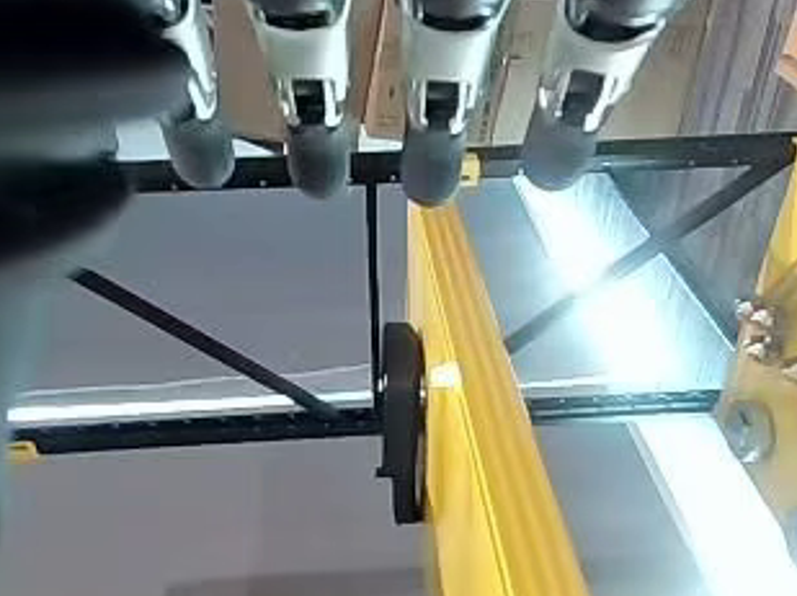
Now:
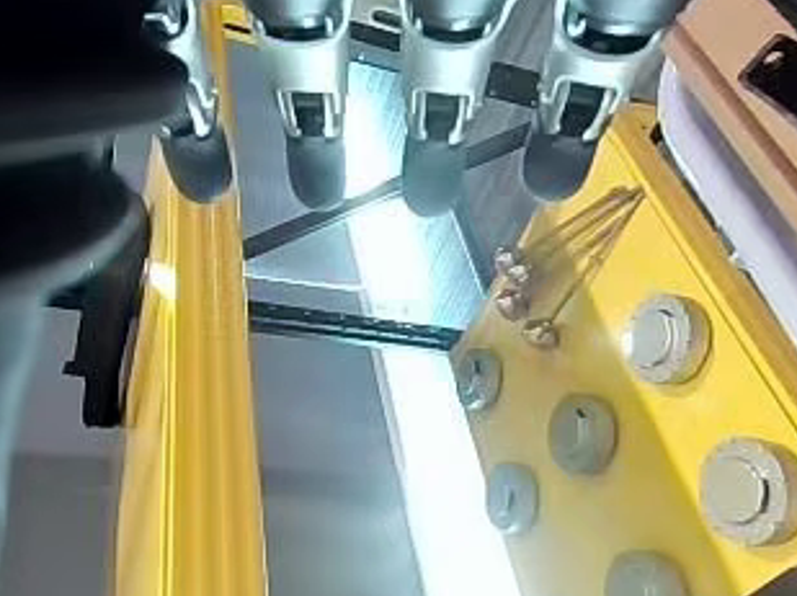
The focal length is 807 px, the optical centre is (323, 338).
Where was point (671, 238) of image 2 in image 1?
out of view
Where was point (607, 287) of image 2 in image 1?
out of view
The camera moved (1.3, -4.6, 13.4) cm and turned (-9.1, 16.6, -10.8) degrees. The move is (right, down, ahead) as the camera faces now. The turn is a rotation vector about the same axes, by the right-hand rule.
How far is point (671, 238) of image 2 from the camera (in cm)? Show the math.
Match in image 1: out of view, so can't triangulate
Depth ≈ 79.4 cm
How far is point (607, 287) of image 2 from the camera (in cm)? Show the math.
Match in image 1: out of view, so can't triangulate
Depth ≈ 88.1 cm
